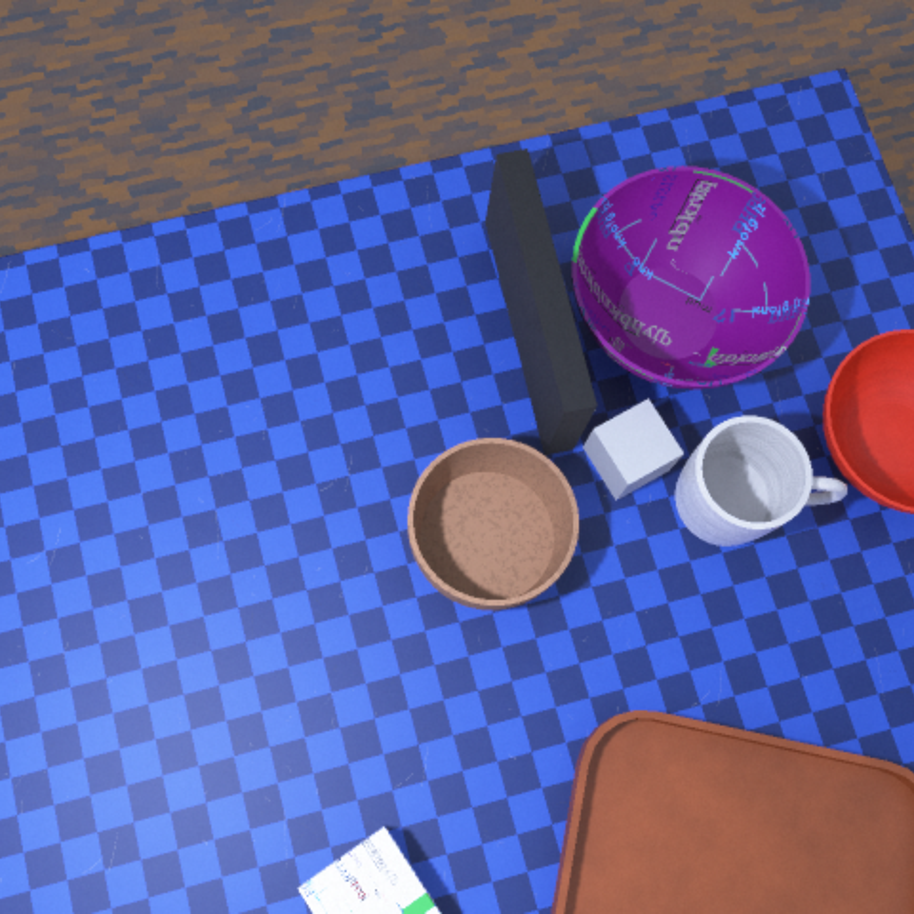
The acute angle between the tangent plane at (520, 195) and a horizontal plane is 1°.
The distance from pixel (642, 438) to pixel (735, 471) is 10cm.
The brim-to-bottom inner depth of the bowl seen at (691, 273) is 8cm.
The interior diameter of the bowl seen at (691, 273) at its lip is 18cm.
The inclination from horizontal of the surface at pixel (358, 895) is 0°.
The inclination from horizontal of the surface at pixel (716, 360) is 51°.
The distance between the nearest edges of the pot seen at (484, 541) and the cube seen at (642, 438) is 4cm.
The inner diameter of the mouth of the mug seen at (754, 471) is 8cm.
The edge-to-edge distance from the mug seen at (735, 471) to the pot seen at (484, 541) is 9cm.
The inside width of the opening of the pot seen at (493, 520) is 12cm.
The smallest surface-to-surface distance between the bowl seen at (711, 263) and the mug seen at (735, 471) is 3cm.
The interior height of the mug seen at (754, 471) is 8cm.
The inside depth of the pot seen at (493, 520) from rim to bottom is 6cm.
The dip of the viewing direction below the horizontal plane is 74°.
